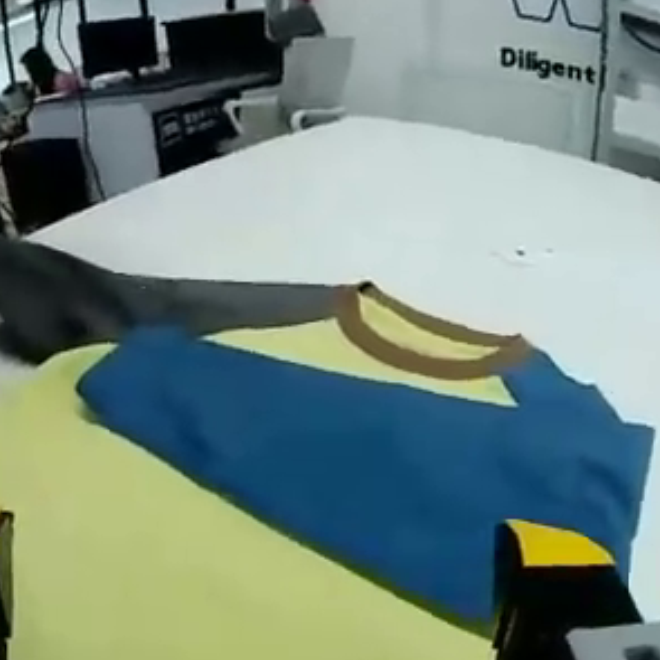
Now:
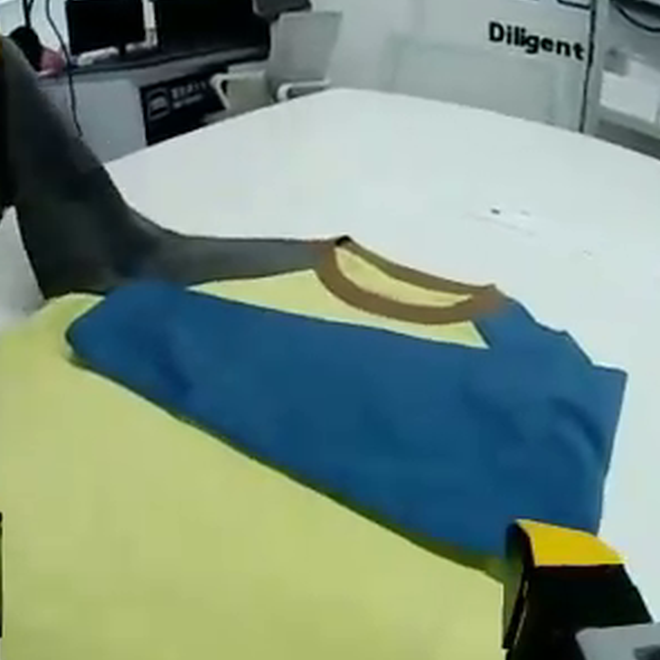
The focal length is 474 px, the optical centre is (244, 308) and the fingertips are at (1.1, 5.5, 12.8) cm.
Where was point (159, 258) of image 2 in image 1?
[172, 306]
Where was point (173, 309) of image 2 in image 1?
[188, 362]
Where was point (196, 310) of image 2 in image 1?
[212, 363]
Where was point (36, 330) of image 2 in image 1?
[45, 379]
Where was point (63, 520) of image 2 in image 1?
[70, 577]
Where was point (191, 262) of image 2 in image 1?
[206, 310]
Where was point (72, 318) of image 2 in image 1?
[83, 369]
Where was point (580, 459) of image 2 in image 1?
[609, 519]
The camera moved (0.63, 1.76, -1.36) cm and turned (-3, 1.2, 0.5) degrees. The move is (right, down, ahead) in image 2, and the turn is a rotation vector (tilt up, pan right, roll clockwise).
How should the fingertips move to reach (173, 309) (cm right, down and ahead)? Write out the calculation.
Same point in image 1: (188, 362)
Lens distortion: small
Corrected for the turn = (188, 362) rotated by (3, -1.2, -0.5) degrees = (179, 338)
Disparity in y = 338 − 309 = 29 px
Pixels from centre = 338 − 308 = 30 px
Depth = (focal length × move down − pixels from centre × move ahead) ÷ disparity = (474 × 1.76 − 30 × (-1.36)) ÷ 29 = (834.24 − (-40.8)) ÷ 29 = 875.04 ÷ 29 = 30.2 cm
Right of the camera = (x − centre x) × depth ÷ focal length = (173 − 244) × 30.2 ÷ 474 = -4.5 cm
Down from the camera = (y − centre y) × depth ÷ focal length = (309 − 308) × 30.2 ÷ 474 = 0.1 cm
Offset = (right, down, depth) − fingertips = (-4.5, 0.1, 30.2) − (1.1, 5.5, 12.8) = (-5.6, -5.4, 17.4) cm
Between the fingers? no
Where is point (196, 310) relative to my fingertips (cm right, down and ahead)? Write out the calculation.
Same point in image 1: (212, 363)
Lens distortion: small
Corrected for the turn = (212, 363) rotated by (3, -1.2, -0.5) degrees = (203, 338)
Disparity in y = 338 − 310 = 28 px
Pixels from centre = 338 − 308 = 30 px
Depth = (focal length × move down − pixels from centre × move ahead) ÷ disparity = (474 × 1.76 − 30 × (-1.36)) ÷ 28 = (834.24 − (-40.8)) ÷ 28 = 875.04 ÷ 28 = 31.3 cm
Right of the camera = (x − centre x) × depth ÷ focal length = (196 − 244) × 31.3 ÷ 474 = -3.2 cm
Down from the camera = (y − centre y) × depth ÷ focal length = (310 − 308) × 31.3 ÷ 474 = 0.1 cm
Offset = (right, down, depth) − fingertips = (-3.2, 0.1, 31.3) − (1.1, 5.5, 12.8) = (-4.3, -5.4, 18.5) cm
Between the fingers? no
